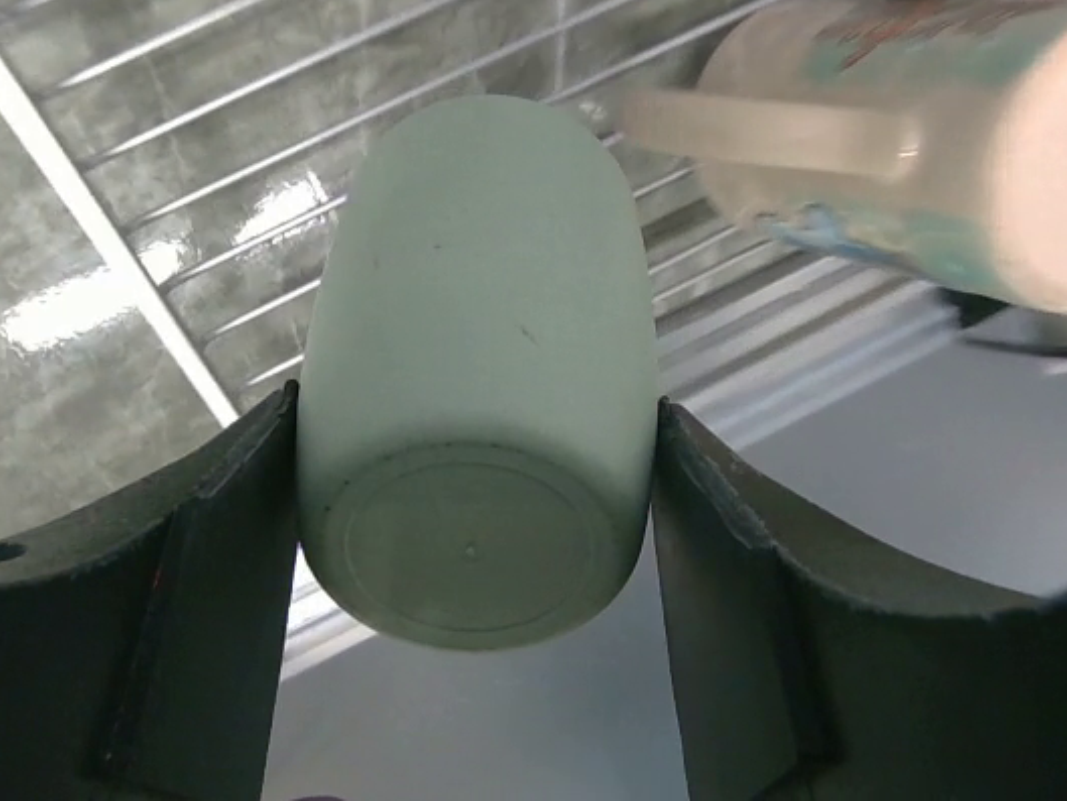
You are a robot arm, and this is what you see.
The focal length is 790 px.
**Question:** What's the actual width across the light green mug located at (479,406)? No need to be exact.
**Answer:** 6 cm.

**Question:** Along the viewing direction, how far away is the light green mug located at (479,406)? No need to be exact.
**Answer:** 11 cm.

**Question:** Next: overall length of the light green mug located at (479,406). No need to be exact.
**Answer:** 10 cm.

